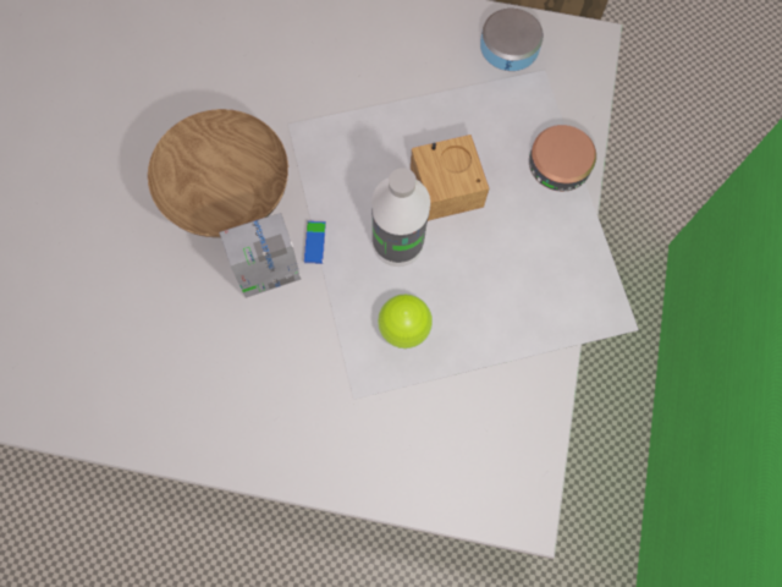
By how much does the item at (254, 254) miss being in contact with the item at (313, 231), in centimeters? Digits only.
1.0
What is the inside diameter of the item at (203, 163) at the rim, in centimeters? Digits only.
17.0
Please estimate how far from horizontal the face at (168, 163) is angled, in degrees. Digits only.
61
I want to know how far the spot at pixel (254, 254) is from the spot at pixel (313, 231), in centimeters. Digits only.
14.1
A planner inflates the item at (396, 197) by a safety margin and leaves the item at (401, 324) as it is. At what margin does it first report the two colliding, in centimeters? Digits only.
5.0
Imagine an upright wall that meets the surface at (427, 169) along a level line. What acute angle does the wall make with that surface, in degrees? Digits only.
89
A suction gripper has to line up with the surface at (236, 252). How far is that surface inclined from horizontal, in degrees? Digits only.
0
